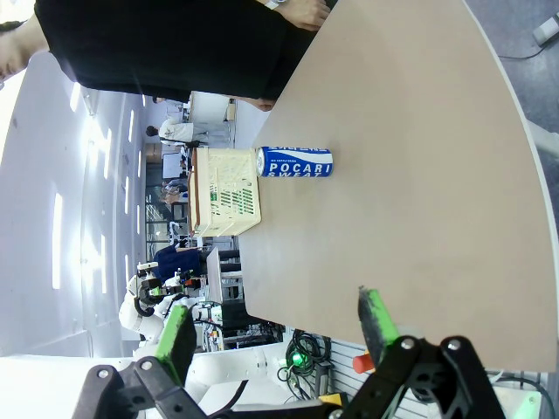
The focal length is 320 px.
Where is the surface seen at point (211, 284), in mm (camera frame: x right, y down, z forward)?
(-852, 801, 3672)

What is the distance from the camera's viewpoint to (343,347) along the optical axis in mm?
809

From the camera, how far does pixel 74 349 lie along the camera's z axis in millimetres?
2992

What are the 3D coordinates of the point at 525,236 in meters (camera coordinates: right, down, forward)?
(0.226, 0.018, 0.235)

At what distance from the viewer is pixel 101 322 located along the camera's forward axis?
4.210 m

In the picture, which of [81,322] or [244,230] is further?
[81,322]

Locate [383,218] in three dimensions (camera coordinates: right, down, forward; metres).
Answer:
(0.144, 0.002, 0.441)

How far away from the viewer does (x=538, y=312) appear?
21.5 centimetres

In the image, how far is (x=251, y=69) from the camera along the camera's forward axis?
80.8cm

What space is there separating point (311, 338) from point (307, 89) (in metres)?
0.734

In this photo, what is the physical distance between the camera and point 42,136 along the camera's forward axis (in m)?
2.765

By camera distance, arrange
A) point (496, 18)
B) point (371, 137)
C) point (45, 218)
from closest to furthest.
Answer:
point (371, 137) → point (496, 18) → point (45, 218)

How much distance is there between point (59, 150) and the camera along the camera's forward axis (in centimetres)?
326.9

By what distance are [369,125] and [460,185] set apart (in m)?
0.197

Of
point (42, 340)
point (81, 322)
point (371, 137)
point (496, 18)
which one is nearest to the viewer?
point (371, 137)

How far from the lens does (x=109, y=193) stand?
5.020 m

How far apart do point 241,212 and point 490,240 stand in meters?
0.764

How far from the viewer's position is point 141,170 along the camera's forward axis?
18.791ft

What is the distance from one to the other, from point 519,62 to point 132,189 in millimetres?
5857

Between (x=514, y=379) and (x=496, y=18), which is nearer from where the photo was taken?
(x=514, y=379)

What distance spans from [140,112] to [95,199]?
185.0 centimetres

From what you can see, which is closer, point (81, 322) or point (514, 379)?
point (514, 379)

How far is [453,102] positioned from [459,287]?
208 millimetres
